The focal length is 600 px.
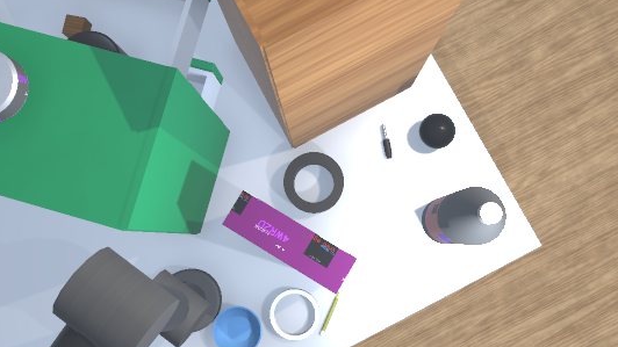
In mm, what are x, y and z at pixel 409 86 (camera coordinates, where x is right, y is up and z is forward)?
(193, 167, 1151)

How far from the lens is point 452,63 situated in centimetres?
207.7

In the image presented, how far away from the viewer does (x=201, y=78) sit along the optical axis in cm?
100.8

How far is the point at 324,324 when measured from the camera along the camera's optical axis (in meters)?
1.11

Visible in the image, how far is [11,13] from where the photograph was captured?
855mm

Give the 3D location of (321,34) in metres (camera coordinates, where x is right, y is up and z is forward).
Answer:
(0.012, 0.139, 0.595)

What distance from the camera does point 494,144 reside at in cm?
204.3

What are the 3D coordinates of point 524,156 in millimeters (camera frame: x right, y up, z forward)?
(726, 59, 2036)

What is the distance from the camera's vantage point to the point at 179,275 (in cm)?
110.1

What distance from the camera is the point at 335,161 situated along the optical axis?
1105mm

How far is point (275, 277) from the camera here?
44.54 inches

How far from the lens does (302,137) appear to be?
1.09 metres
